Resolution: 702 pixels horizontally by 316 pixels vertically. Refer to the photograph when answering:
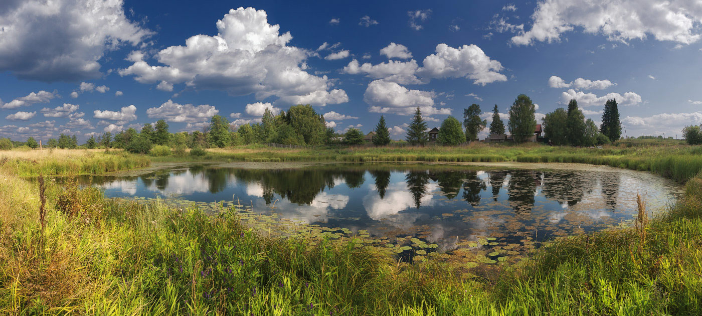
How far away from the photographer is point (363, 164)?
27.8m

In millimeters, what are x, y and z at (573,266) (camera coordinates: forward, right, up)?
(3766, 2880, -1406)

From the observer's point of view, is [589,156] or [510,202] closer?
[510,202]

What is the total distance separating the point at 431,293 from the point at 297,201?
764 centimetres

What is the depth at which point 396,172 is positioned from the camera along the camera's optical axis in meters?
20.1

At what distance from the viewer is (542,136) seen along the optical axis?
228 feet

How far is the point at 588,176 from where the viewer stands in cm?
1593

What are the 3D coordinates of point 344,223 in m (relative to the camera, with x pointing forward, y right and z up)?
(7.42, -0.17, -1.67)

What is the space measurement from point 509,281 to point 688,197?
7265 mm

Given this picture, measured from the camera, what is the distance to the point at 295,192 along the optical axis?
12.0 meters

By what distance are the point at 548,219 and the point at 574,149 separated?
35.3 m

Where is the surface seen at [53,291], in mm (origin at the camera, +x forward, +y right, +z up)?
(2342, -2397, -1072)

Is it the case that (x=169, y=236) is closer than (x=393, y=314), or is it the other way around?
(x=393, y=314)

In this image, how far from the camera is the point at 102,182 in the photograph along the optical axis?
554 inches

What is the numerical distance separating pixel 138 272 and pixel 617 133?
86.6 meters

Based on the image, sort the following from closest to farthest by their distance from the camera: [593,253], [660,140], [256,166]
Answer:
[593,253] < [256,166] < [660,140]

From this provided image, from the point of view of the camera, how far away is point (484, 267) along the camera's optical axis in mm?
4629

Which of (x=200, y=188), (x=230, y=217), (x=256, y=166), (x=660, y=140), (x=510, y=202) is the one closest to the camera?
(x=230, y=217)

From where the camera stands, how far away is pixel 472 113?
233ft

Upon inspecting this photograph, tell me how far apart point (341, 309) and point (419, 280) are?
1.01 metres

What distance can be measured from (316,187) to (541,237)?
9.33m

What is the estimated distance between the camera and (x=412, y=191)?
40.0ft

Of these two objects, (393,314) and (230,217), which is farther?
(230,217)
